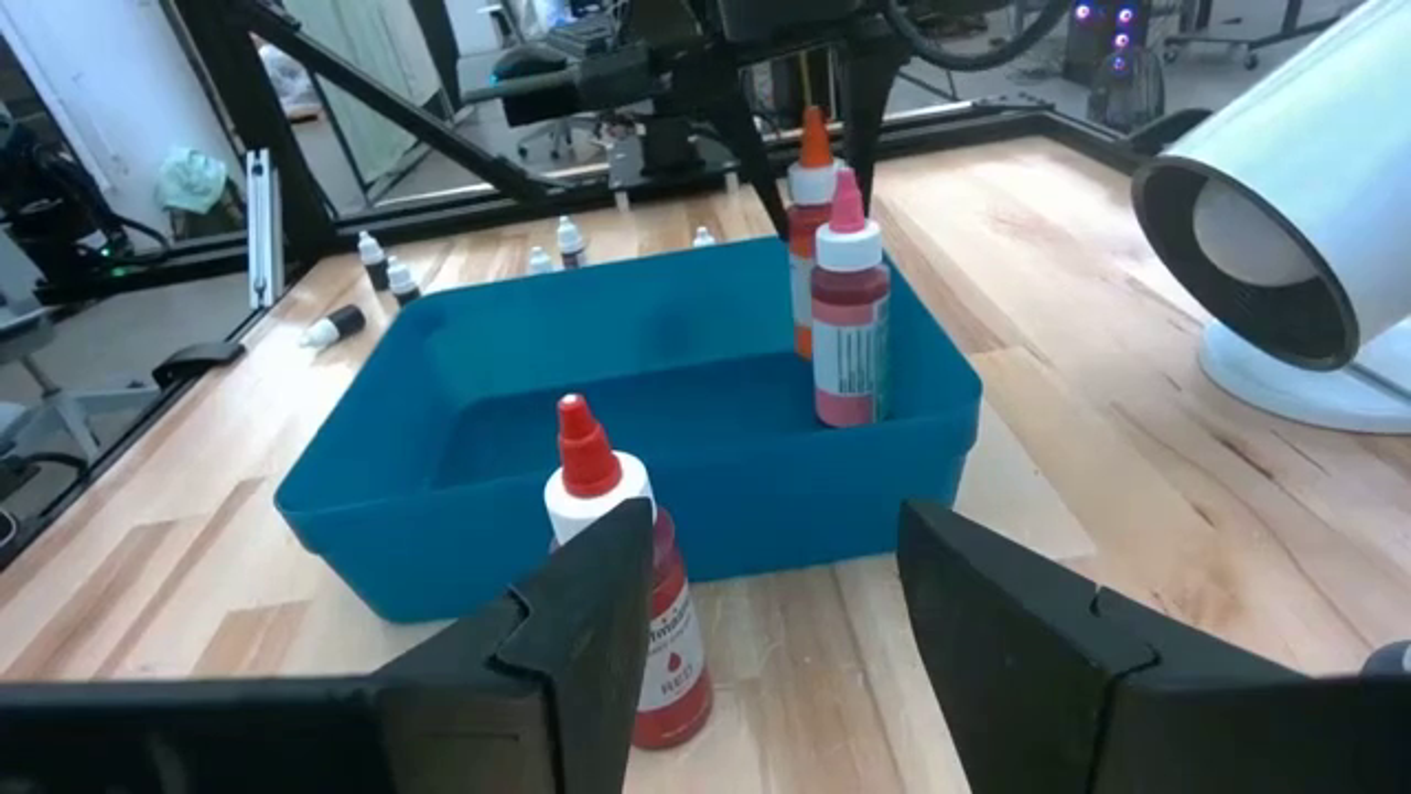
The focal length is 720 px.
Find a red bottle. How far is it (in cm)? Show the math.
Pixel: (849, 285)
Endpoints: (812, 297), (889, 297)
Span in pixels = 889 - 812 = 77 px
Real span ≈ 3.3 cm
Distance from the camera = focal length · real span / span in pixels = 720 · 3.3 / 77 = 30.9 cm
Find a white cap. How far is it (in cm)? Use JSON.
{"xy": [369, 252], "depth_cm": 57.0}
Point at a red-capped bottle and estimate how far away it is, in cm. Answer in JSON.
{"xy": [600, 477], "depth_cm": 16.6}
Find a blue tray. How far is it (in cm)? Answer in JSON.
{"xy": [658, 331], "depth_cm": 41.1}
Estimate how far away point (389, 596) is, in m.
0.276
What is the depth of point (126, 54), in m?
2.882
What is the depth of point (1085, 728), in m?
0.063
